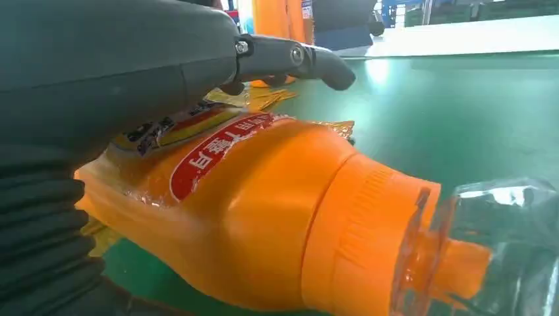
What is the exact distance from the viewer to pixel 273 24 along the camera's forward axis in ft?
1.318

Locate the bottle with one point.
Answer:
[264, 210]
